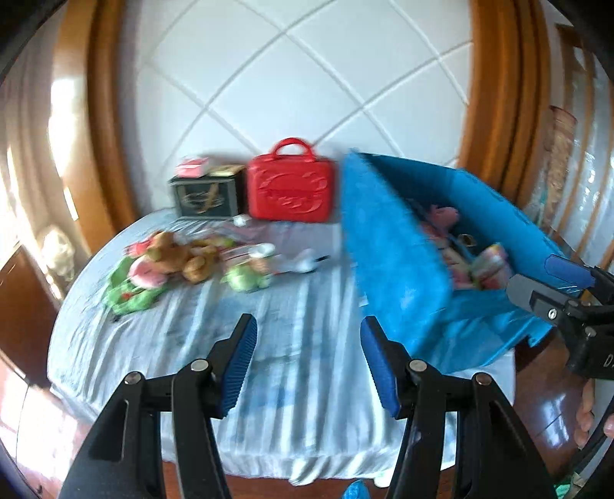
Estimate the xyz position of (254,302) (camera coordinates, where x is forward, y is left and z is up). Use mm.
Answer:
(555, 124, -106)

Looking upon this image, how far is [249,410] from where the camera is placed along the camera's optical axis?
1.147 feet

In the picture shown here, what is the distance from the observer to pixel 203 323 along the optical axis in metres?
0.492

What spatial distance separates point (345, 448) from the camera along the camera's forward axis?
295mm

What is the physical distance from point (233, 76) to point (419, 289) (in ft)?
2.970

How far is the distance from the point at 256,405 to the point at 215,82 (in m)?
1.005

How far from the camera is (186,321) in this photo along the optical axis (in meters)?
0.492

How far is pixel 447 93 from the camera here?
647mm

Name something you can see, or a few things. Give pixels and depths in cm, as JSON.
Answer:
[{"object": "dark box", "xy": [205, 196], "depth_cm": 79.1}, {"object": "table", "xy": [192, 346], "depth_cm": 44.4}]

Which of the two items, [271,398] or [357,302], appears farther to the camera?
[357,302]

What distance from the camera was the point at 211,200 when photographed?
31.63 inches

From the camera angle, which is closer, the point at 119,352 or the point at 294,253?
the point at 119,352

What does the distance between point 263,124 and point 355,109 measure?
1.145 feet

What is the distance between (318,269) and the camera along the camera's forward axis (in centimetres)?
65.7

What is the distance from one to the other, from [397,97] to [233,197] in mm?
730

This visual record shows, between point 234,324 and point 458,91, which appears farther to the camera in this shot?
point 458,91

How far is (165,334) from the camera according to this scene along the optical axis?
0.455 metres

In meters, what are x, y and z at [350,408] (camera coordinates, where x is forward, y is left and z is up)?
(0.356, -0.080, -0.269)
